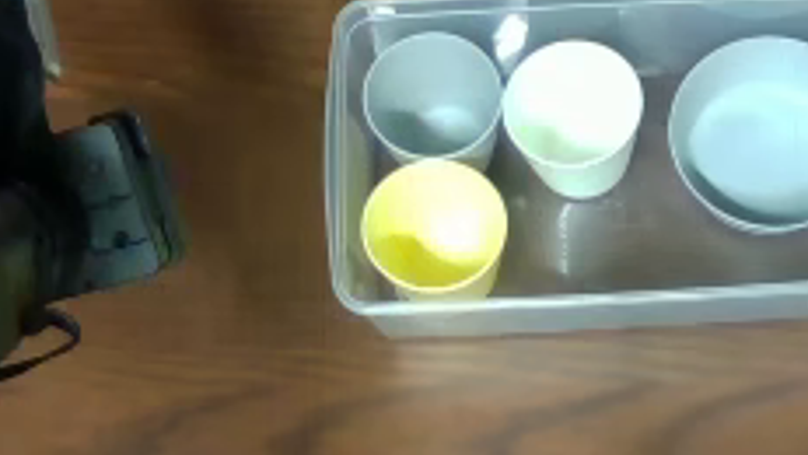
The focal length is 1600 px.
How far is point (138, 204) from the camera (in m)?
0.63
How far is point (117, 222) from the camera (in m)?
0.64
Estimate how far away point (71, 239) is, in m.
0.61
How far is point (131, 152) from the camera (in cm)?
63.5
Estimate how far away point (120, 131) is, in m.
0.63
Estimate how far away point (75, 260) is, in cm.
62.4
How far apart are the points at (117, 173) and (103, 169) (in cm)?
0.6
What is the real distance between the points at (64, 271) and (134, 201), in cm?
3.9
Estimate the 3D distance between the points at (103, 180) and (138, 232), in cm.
2.5
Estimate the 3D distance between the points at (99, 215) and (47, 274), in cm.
4.9
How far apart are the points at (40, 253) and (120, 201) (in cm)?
5.6
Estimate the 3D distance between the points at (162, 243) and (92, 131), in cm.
5.3
